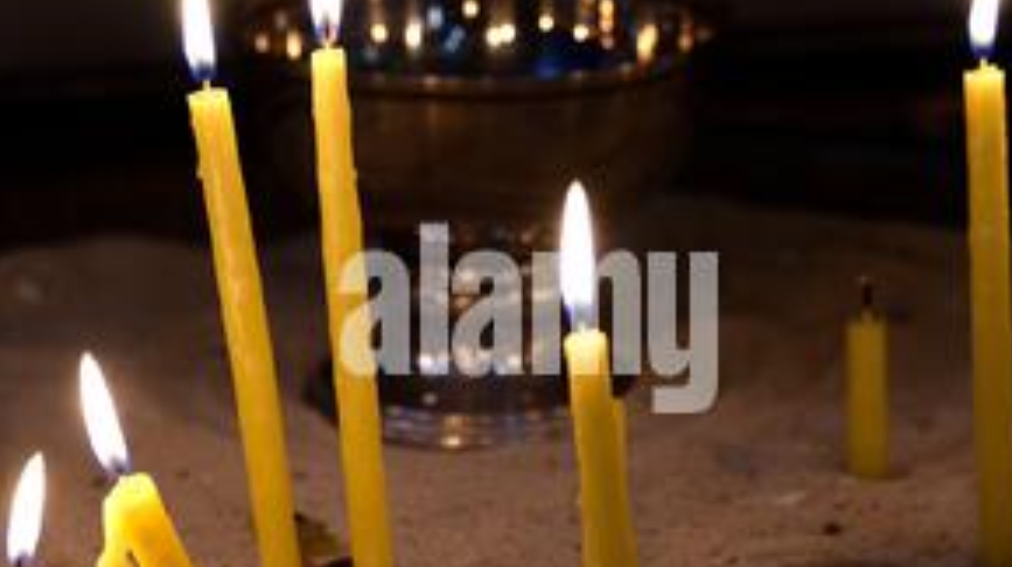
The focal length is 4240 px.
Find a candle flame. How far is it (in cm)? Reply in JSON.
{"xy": [579, 257], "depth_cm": 88.4}
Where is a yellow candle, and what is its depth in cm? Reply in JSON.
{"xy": [348, 323], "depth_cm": 99.9}
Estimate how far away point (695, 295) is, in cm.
127.1
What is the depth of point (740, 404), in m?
1.180
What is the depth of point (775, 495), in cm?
110.8
